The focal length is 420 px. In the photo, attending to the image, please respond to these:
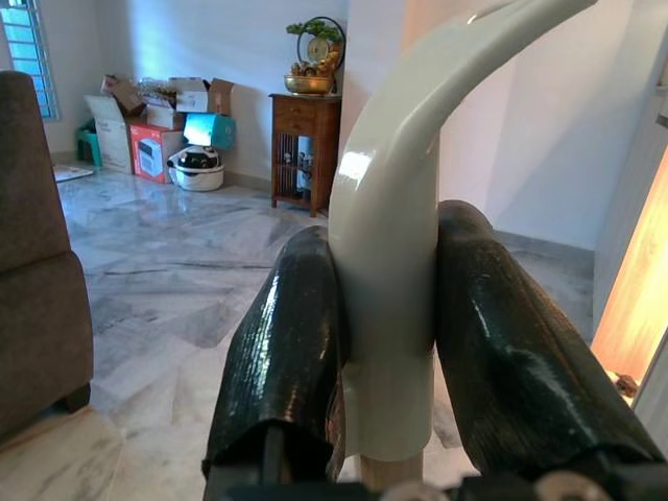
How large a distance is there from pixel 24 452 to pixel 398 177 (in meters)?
1.23

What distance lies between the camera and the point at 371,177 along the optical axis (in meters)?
0.07

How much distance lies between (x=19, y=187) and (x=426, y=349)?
984 millimetres

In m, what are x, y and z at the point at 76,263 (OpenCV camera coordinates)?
(-0.556, 0.039, 0.911)

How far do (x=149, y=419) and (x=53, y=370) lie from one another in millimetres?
259

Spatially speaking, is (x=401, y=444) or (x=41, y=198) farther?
(x=41, y=198)

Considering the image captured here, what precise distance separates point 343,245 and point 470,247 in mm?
22

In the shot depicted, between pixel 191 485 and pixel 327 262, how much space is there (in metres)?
1.01

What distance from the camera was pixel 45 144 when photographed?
0.85 metres

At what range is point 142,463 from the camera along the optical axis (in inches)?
36.97

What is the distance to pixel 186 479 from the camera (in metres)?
0.91

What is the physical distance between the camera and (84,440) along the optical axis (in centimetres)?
98.8

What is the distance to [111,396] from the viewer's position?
112.0cm

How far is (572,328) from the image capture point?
7.0 cm

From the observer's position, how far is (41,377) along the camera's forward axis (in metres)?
0.91

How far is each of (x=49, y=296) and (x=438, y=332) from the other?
1.01m

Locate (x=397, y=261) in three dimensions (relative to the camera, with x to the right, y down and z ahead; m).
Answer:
(0.011, 0.003, 0.073)

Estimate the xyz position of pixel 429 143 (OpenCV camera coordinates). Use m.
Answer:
(0.015, -0.016, 0.067)

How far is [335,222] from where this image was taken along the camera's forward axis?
7.6cm

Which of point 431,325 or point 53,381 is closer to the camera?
point 431,325

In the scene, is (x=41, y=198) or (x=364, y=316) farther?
(x=41, y=198)

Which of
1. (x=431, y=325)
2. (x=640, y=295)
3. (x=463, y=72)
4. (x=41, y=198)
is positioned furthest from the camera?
(x=640, y=295)

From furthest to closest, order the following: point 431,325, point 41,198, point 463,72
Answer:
point 41,198
point 431,325
point 463,72
